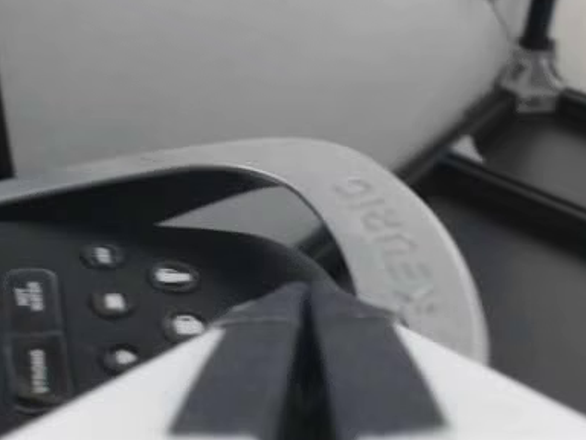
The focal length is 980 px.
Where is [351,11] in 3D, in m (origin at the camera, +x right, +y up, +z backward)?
(0.034, 0.121, -0.573)

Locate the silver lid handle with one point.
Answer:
[403,246]

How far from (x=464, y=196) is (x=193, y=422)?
652 millimetres

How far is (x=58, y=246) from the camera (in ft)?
0.655

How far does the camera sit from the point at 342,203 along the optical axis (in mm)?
201

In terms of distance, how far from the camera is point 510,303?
0.628 metres

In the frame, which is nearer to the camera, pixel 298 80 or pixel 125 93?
pixel 125 93

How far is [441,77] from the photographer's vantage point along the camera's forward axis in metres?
0.705

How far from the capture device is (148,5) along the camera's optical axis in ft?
1.443

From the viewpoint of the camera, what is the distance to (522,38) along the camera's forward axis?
2.540 feet

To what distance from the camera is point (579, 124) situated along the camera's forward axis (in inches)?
30.78

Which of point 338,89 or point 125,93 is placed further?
point 338,89

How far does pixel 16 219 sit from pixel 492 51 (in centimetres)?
60.0

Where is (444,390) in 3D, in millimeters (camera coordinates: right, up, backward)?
(12, -14, -79)

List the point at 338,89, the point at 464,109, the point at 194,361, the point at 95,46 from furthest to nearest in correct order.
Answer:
1. the point at 464,109
2. the point at 338,89
3. the point at 95,46
4. the point at 194,361

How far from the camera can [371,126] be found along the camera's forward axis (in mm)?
651

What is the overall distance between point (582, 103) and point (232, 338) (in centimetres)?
72.9

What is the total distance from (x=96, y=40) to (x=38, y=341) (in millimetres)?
270
